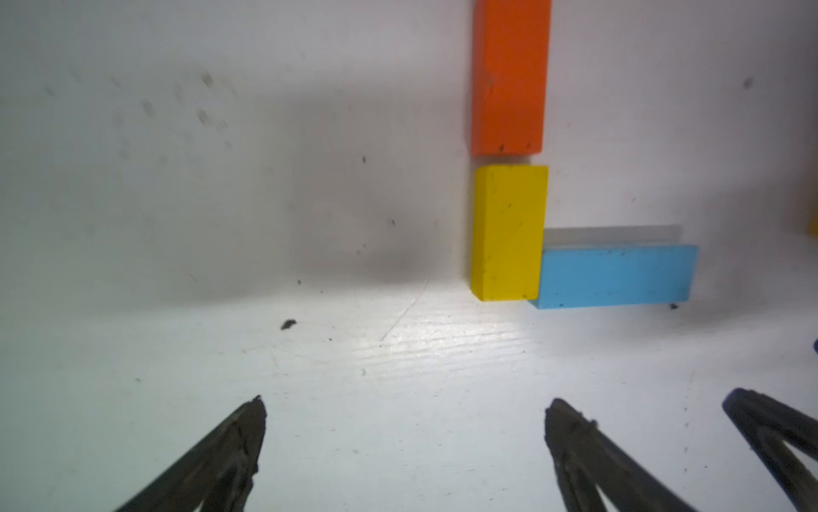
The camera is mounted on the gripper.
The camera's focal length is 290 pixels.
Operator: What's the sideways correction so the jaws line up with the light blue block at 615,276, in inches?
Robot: right 4.2 in
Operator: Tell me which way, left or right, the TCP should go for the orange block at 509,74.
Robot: right
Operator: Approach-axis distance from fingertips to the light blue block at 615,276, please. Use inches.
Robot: 2.5 in
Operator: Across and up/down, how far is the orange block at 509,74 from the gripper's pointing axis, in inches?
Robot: right 1.7 in / up 3.8 in
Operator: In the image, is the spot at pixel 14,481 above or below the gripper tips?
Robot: below
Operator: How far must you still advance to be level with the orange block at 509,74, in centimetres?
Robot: 7.7 cm
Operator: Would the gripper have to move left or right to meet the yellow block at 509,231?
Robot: right
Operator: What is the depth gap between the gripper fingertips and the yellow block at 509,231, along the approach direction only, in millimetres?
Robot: 62 mm
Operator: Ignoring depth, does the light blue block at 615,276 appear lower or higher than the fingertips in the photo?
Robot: higher
